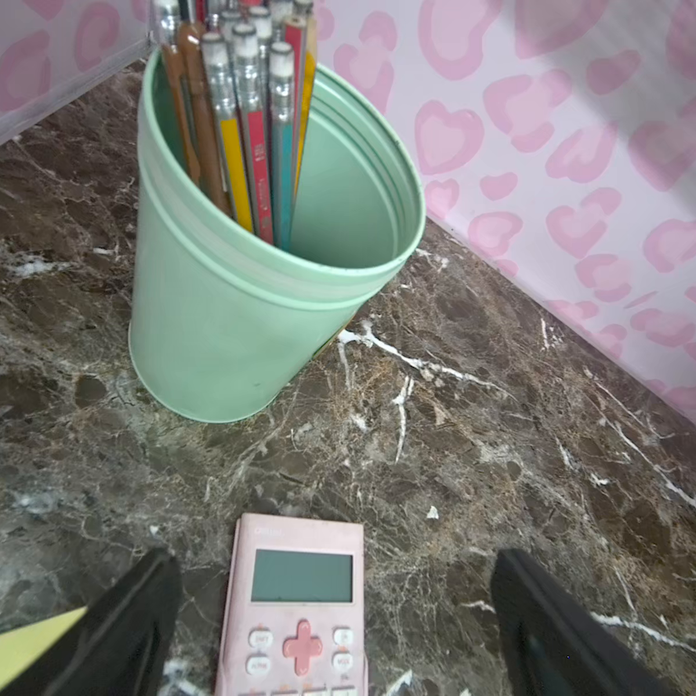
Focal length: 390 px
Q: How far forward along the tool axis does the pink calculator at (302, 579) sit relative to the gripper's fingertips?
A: 0.074 metres
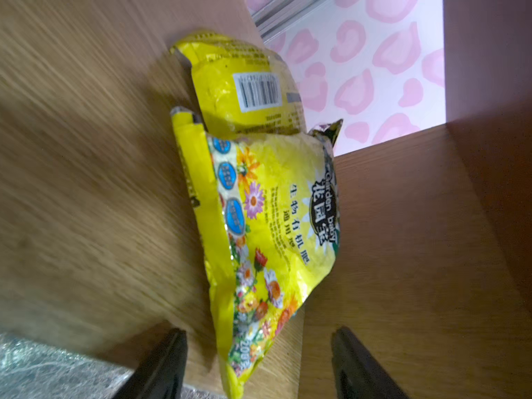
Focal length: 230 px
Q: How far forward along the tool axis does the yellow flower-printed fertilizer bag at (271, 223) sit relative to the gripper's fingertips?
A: 0.038 metres
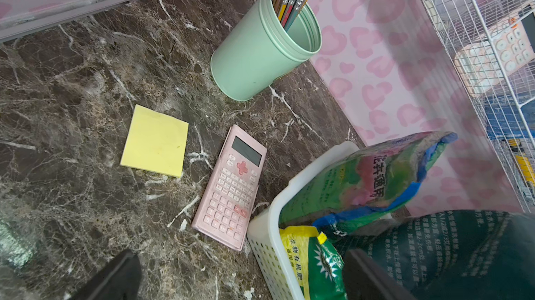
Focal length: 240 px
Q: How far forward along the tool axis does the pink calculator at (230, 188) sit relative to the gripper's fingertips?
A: 0.208 metres
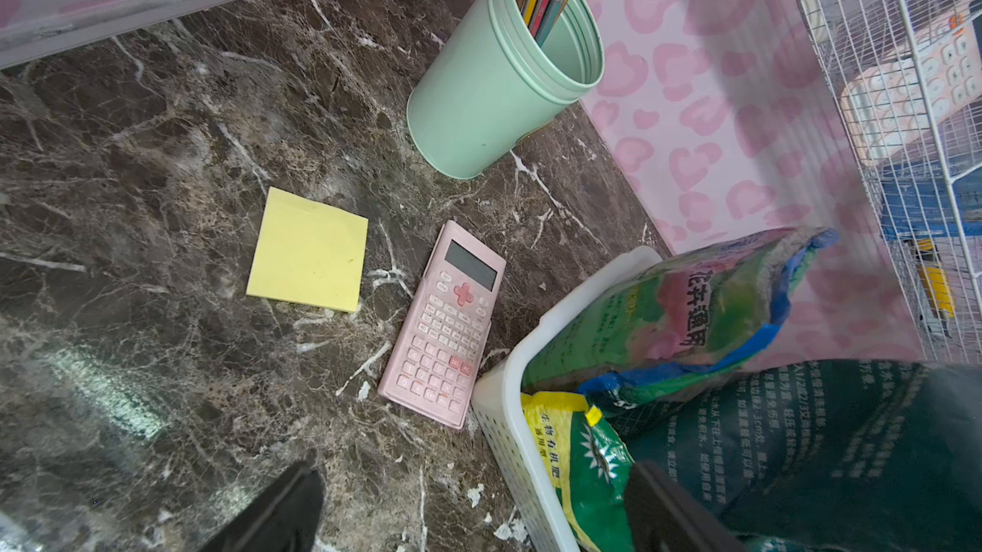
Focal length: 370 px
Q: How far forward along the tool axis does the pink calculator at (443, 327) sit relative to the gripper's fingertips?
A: 0.202 metres
